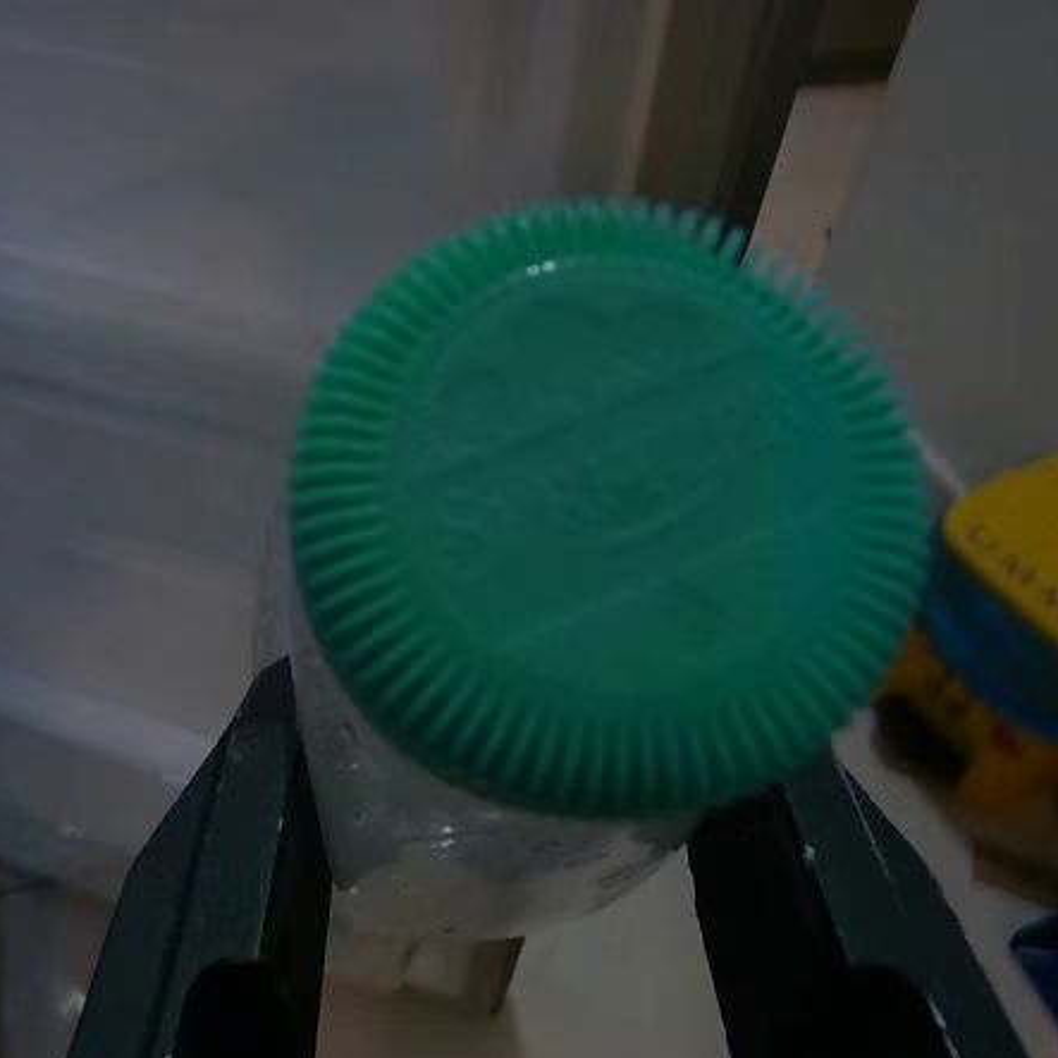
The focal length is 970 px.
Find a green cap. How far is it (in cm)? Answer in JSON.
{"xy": [614, 497], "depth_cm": 6.3}
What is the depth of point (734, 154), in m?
0.250
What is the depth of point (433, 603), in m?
0.060
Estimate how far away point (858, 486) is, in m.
0.062
